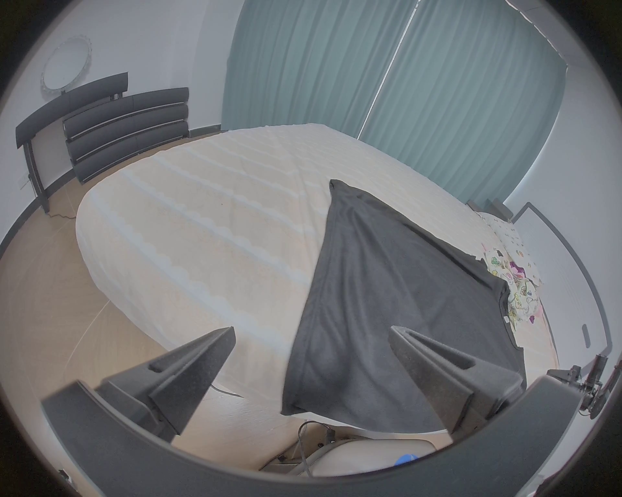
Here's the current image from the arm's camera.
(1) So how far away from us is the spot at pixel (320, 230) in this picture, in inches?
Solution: 10 inches.
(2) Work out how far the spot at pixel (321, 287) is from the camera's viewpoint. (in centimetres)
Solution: 19 centimetres.
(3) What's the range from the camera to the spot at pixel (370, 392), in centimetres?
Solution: 13 centimetres.
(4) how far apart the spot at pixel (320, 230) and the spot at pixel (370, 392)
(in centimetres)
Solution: 22 centimetres.
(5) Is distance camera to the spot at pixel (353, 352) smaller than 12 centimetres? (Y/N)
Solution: N.
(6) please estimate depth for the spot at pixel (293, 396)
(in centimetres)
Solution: 12 centimetres.
